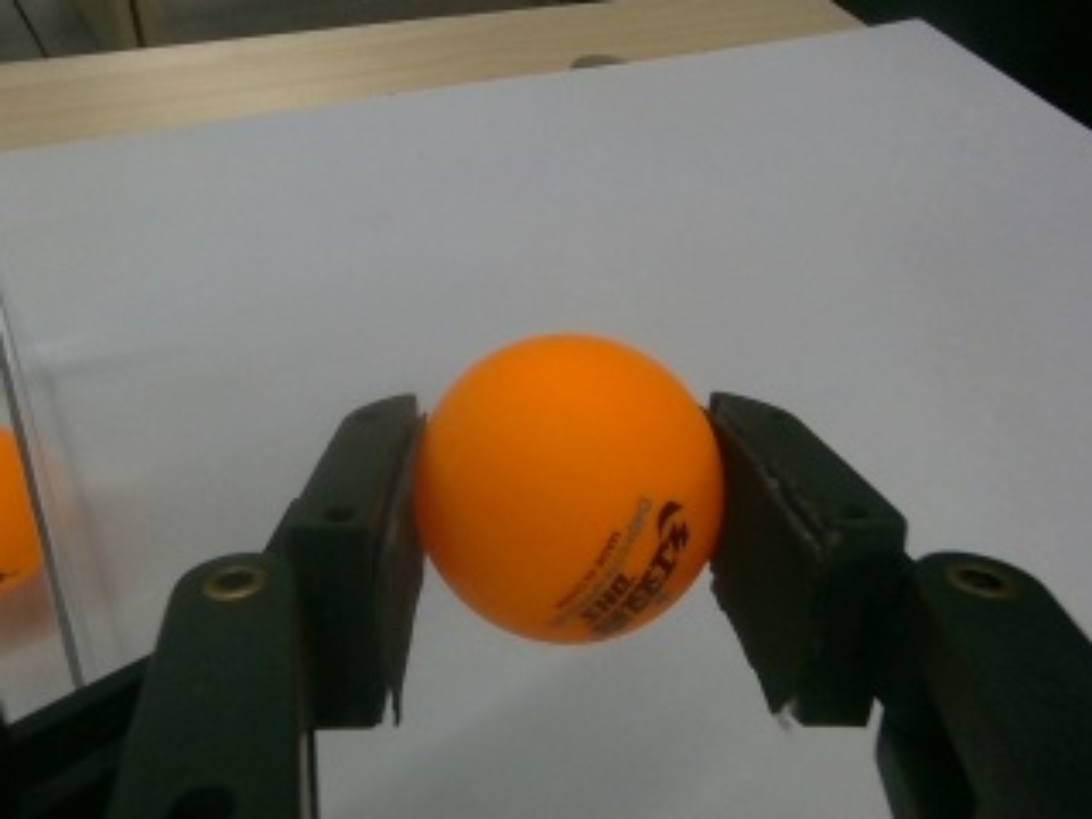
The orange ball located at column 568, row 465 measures 33 millimeters across.
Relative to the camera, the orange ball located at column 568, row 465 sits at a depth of 69 millimeters.
